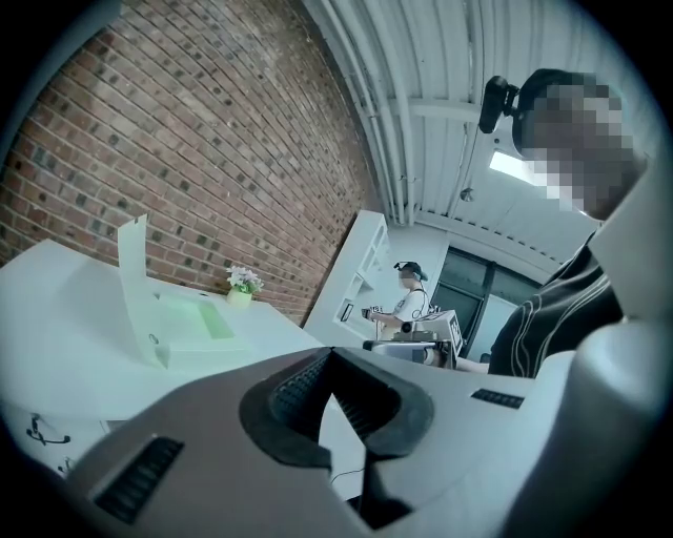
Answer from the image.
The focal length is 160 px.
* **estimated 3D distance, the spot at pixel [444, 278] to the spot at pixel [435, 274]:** 0.35 meters.
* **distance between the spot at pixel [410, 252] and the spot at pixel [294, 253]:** 2.08 meters.
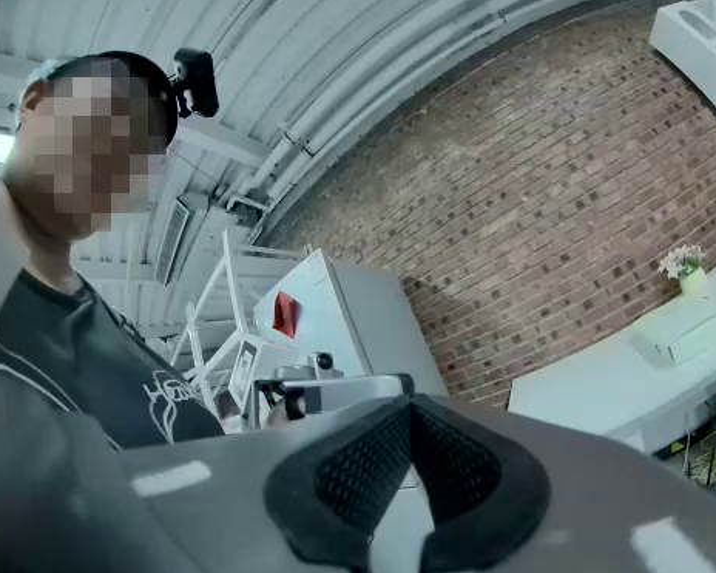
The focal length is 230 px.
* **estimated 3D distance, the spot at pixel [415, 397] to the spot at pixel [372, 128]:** 1.82 meters.
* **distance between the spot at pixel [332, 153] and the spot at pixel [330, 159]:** 0.05 meters.
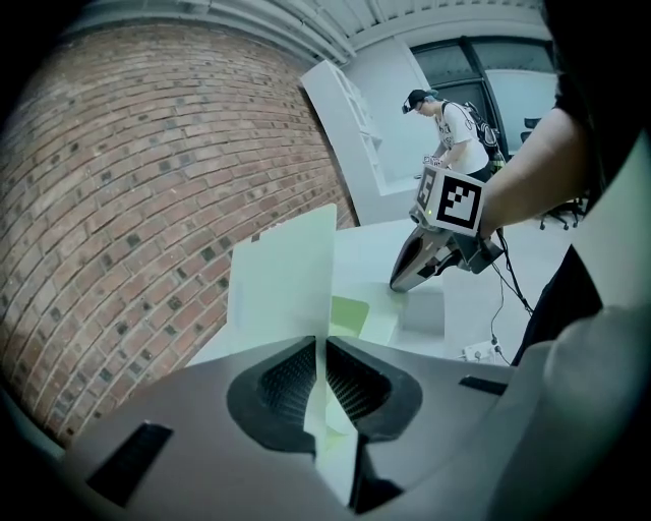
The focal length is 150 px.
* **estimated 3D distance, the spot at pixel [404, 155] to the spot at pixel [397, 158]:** 0.10 meters.
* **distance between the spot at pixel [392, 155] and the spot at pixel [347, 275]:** 2.09 meters.
